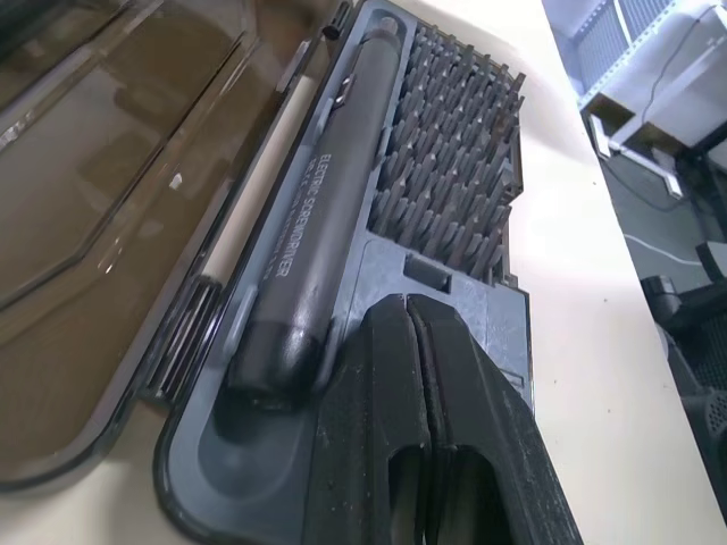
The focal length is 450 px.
**Question:** Guess how far pixel 248,135 is from the lens.
**Answer:** about 13.4 centimeters

**Question:** Find the dark driver handle. Give the pixel, then the depth in centimetres.
**Answer:** 308,251, 9.7 centimeters

